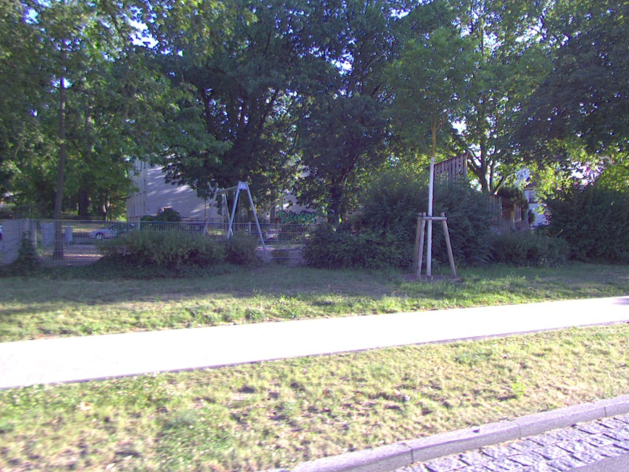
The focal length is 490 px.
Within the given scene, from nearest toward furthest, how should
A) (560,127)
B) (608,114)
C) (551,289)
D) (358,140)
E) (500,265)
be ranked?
1. (551,289)
2. (500,265)
3. (608,114)
4. (560,127)
5. (358,140)

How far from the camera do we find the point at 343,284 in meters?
8.84

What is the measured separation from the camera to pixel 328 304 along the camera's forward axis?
7560 mm

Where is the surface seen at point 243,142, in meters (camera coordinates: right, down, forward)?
(-4.26, -5.36, 28.84)

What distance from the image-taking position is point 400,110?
1042 cm

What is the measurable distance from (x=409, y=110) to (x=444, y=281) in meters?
3.62

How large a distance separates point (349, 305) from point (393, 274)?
238 cm

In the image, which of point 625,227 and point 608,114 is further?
point 625,227

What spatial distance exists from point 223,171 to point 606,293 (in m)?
22.3

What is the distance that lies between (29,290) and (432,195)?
892 cm

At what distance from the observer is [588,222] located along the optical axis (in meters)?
15.3

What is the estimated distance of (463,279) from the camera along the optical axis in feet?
31.5

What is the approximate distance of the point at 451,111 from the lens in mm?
10945

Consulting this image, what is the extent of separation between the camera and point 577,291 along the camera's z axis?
9.82m

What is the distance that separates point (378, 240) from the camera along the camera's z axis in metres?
11.5

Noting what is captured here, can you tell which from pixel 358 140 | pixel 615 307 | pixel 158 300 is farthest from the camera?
pixel 358 140

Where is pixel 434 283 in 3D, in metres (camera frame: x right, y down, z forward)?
(2.26, 0.86, 9.15)

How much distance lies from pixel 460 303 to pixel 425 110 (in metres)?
4.44

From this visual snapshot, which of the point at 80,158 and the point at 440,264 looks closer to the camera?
the point at 440,264

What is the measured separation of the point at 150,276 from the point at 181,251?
92 cm

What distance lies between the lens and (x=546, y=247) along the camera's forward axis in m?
14.2

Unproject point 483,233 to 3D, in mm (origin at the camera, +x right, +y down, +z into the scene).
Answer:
(5007, -87, 14349)

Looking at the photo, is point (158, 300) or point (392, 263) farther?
point (392, 263)
